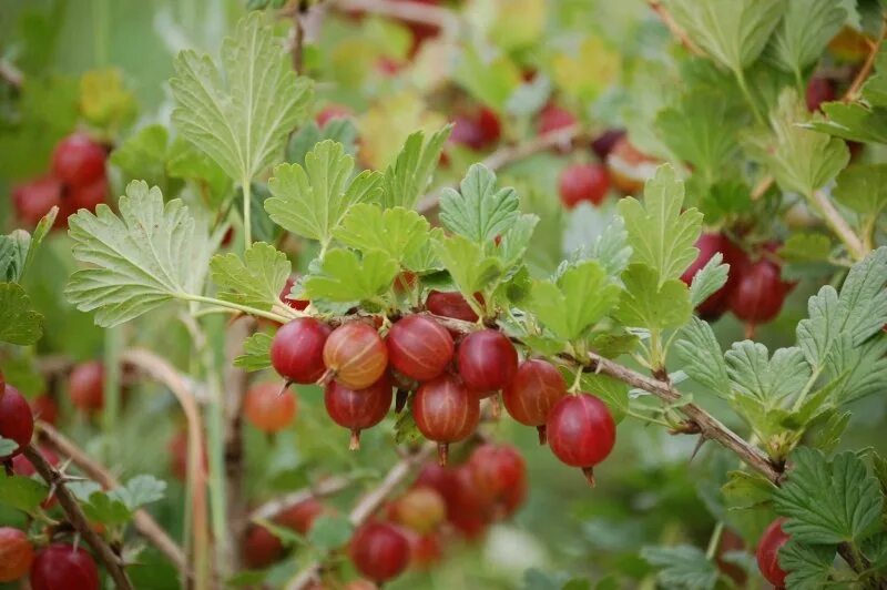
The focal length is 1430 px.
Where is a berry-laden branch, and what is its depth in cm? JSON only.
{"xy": [664, 394], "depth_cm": 34.3}
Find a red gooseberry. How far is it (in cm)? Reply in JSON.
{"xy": [445, 413], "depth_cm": 34.1}
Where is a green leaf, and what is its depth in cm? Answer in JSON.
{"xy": [241, 99], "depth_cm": 38.2}
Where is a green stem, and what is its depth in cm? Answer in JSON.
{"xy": [234, 306], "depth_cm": 34.9}
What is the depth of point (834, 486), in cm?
34.5
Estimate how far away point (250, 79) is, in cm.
37.9
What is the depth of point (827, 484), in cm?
34.6
